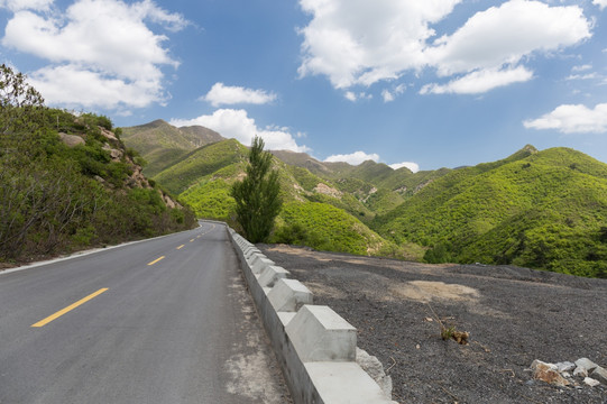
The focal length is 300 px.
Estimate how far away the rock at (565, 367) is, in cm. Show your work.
Endpoints: (557, 368), (575, 365)
True size ≈ 21.7 cm
Size in the image = √((575 − 557)² + (368 − 365)²) = 18 px
Depth = focal length × true size ÷ size in the image = 300 × 21.7 ÷ 18 = 361.7 cm
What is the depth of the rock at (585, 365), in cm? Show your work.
Endpoints: (576, 360), (595, 367)
True size ≈ 24.0 cm
Size in the image = √((595 − 576)² + (367 − 360)²) = 20 px
Depth = focal length × true size ÷ size in the image = 300 × 24.0 ÷ 20 = 360.0 cm
